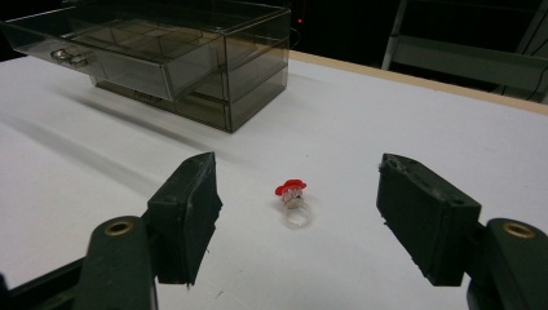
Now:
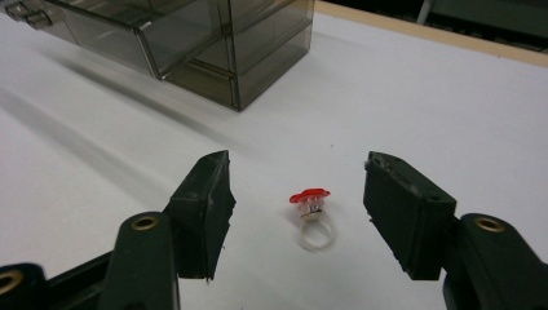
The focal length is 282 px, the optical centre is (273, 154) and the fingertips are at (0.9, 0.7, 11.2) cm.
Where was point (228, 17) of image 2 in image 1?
[224, 58]
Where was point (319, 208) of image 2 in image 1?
[299, 195]
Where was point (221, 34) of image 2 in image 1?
[218, 71]
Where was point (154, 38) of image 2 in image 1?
[172, 71]
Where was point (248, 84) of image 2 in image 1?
[238, 112]
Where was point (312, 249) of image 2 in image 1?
[294, 228]
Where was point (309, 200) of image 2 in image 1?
[290, 190]
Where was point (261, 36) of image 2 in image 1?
[246, 75]
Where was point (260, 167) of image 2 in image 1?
[250, 172]
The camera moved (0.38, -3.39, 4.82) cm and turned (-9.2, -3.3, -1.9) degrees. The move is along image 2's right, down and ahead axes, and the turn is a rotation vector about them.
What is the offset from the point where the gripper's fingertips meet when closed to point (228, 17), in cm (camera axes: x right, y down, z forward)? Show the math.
Match in image 1: (224, 58)
Lens distortion: small
With the camera's turn undone = (224, 58) rotated by (9.2, 3.3, 1.9) degrees = (242, 4)
Disparity in x = 242 - 228 = 14 px
Pixels from centre = 242 - 273 = -31 px
Depth = (focal length * move right - pixels from centre * move ahead) / disparity = (282 * 0.38 - (-31) * 4.82) / 14 = (107.16 - (-149.42)) / 14 = 256.58 / 14 = 18.3 cm
Right of the camera = (x - centre x) * depth / focal length = (228 - 273) * 18.3 / 282 = -2.9 cm
Down from the camera = (y - centre y) * depth / focal length = (17 - 154) * 18.3 / 282 = -8.9 cm
From the fingertips = (right, down, depth) - fingertips = (-2.9, -8.9, 18.3) - (0.9, 0.7, 11.2) = (-3.8, -9.6, 7.1) cm
Would the fingertips close on that exact spot? no
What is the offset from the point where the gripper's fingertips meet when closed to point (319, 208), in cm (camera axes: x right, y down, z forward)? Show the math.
Match in image 1: (299, 195)
Lens distortion: small
With the camera's turn undone = (299, 195) rotated by (9.2, 3.3, 1.9) degrees = (315, 151)
Disparity in y = 151 - 208 = -57 px
Pixels from centre = 151 - 154 = -3 px
Depth = (focal length * move down - pixels from centre * move ahead) / disparity = (282 * (-3.39) - (-3) * 4.82) / (-57) = (-955.98 - (-14.46)) / (-57) = -941.52 / (-57) = 16.5 cm
Right of the camera = (x - centre x) * depth / focal length = (319 - 273) * 16.5 / 282 = 2.7 cm
Down from the camera = (y - centre y) * depth / focal length = (208 - 154) * 16.5 / 282 = 3.2 cm
From the fingertips = (right, down, depth) - fingertips = (2.7, 3.2, 16.5) - (0.9, 0.7, 11.2) = (1.8, 2.5, 5.3) cm
Would the fingertips close on that exact spot? no
